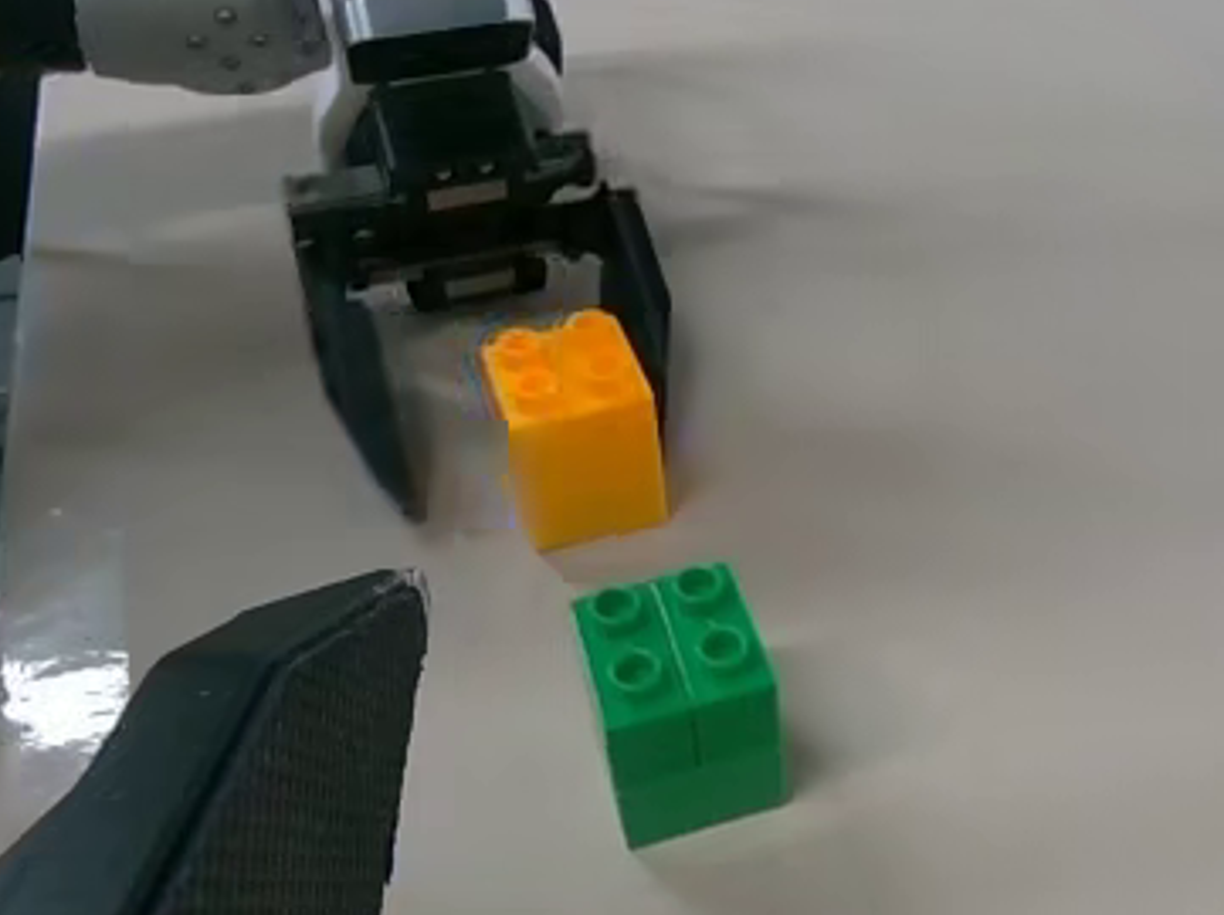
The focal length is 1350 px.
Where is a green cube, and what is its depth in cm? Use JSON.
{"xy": [639, 693], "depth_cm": 22.3}
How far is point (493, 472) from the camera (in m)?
0.318
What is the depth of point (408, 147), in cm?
32.3
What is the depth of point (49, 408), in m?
0.339
